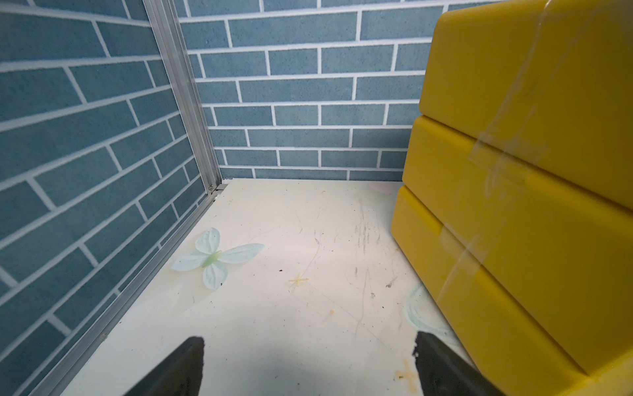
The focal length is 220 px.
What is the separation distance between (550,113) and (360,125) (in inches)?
13.15

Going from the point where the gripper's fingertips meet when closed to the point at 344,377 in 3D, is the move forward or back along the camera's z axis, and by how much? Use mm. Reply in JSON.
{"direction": "forward", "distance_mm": 91}

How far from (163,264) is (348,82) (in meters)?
0.401

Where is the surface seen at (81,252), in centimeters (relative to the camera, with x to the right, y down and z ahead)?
(-27.8, 4.6, 26.9)

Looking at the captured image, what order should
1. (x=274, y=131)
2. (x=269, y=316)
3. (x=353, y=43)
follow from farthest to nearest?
(x=274, y=131)
(x=353, y=43)
(x=269, y=316)

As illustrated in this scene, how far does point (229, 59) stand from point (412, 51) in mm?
317

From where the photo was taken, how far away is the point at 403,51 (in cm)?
36.0

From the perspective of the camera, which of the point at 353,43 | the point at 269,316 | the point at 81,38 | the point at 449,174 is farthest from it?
the point at 353,43

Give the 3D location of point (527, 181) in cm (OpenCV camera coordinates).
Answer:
(12.9, -1.7, 13.0)

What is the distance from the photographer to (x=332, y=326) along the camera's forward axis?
0.222 m

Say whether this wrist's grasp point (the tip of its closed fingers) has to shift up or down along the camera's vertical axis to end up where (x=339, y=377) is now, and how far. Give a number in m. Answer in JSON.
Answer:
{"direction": "down", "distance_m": 0.080}

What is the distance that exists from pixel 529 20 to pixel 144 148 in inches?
17.54

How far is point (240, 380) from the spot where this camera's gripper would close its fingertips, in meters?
0.134

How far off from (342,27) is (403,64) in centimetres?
11.5

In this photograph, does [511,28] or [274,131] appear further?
[274,131]

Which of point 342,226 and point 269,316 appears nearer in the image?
point 269,316

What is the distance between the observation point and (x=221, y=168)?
0.535 m

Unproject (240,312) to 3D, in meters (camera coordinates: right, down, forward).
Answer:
(-0.073, 0.099, 0.235)

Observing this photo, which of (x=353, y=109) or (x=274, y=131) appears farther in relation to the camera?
(x=274, y=131)

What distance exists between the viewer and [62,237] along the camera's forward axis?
24.9 centimetres

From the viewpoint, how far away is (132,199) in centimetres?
33.4

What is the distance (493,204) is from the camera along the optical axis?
0.500ft

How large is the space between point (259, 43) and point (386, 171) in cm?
33.0

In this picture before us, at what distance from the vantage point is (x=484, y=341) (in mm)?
174

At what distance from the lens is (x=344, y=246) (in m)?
0.308

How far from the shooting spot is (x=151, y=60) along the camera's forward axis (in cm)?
35.5

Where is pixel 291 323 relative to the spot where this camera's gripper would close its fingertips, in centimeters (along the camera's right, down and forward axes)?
(-1.8, 5.5, 12.9)
